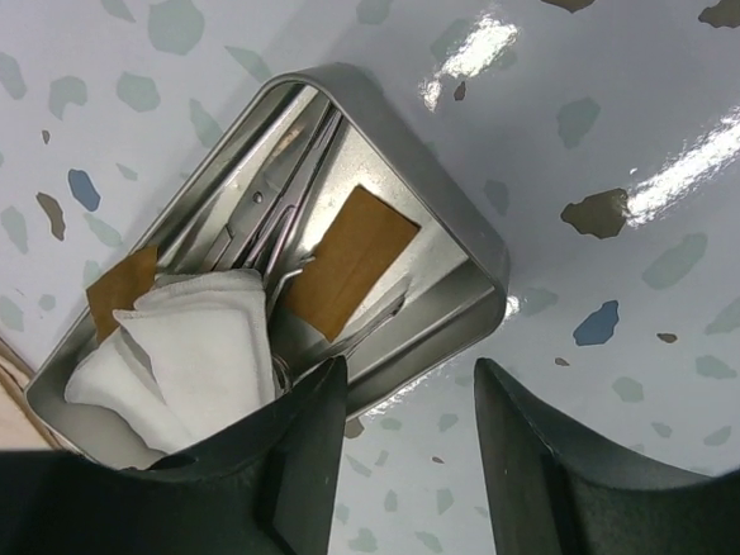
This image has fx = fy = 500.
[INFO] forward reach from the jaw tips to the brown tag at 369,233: 4 cm.
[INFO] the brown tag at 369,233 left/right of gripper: Left.
